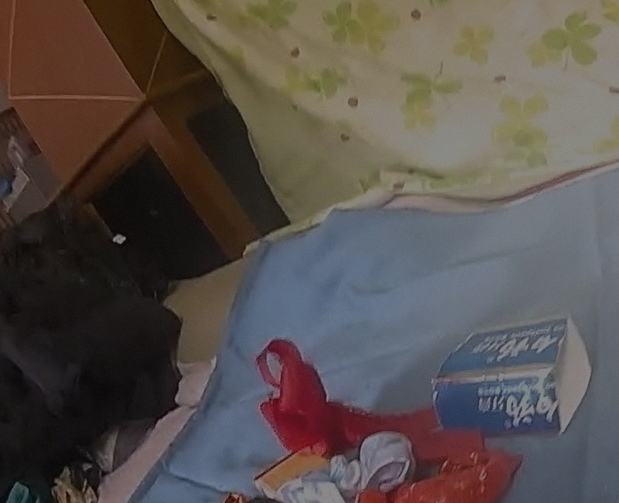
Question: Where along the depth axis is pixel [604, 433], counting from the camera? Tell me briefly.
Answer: Roughly 261 mm.

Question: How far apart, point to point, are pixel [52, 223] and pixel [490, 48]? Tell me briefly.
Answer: About 938 mm.

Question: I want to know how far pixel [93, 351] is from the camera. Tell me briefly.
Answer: Depth: 715 mm.

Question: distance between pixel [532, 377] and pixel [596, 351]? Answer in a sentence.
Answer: The distance is about 68 mm.

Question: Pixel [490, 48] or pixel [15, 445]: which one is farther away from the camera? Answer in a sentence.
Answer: Pixel [490, 48] is the farther one.

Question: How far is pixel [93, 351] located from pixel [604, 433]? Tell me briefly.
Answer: Looks like 643 mm.

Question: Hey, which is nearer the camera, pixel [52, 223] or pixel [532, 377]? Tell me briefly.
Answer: Pixel [532, 377], it seems.

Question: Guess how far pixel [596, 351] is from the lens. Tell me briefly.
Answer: Depth: 324 mm.

